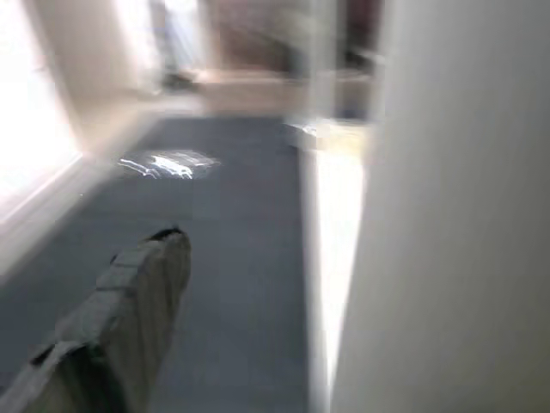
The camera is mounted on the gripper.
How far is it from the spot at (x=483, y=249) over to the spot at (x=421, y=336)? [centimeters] Approx. 3.1 centimeters.
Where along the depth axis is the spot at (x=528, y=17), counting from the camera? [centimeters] Approx. 7.7 centimeters.
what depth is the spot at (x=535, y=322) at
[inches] Approx. 3.1 inches.
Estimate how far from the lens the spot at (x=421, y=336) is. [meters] Approx. 0.092 meters.
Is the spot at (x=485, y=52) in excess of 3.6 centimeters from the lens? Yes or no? Yes.
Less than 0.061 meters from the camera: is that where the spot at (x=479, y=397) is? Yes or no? No.
